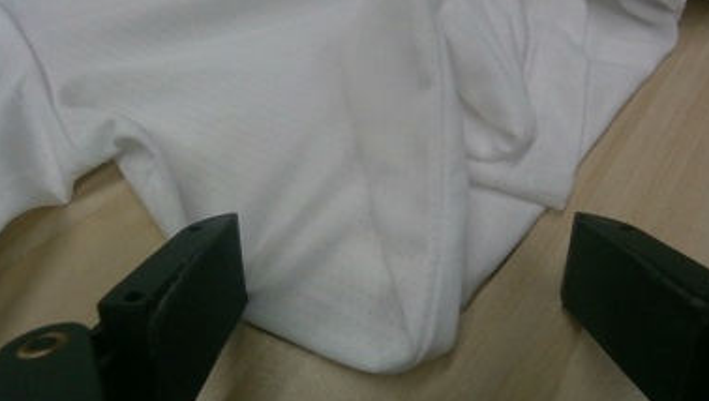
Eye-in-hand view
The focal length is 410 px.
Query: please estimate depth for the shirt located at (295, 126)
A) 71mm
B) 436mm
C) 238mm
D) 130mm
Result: D)
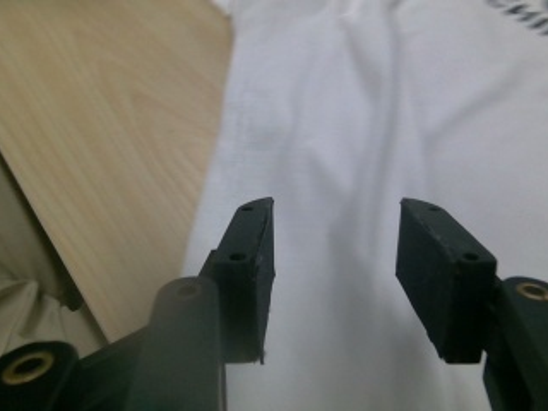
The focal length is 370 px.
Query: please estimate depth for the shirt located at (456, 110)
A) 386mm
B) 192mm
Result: B)
